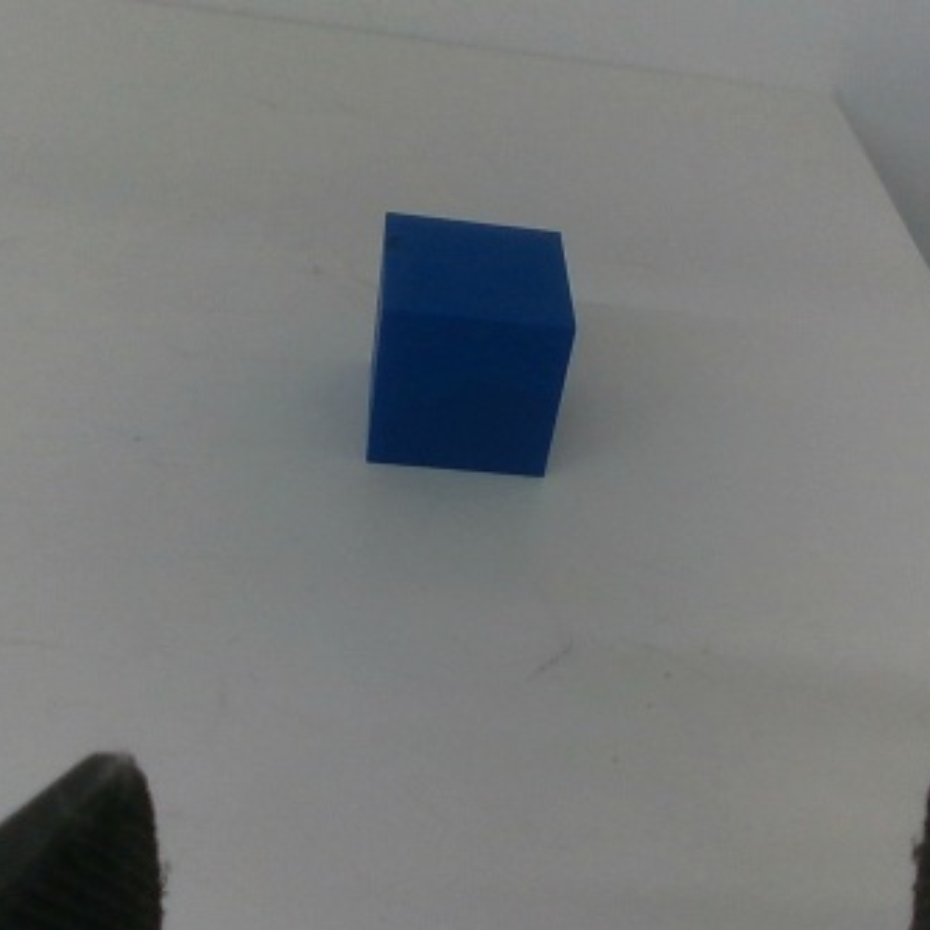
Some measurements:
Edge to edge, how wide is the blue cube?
~2.0 in
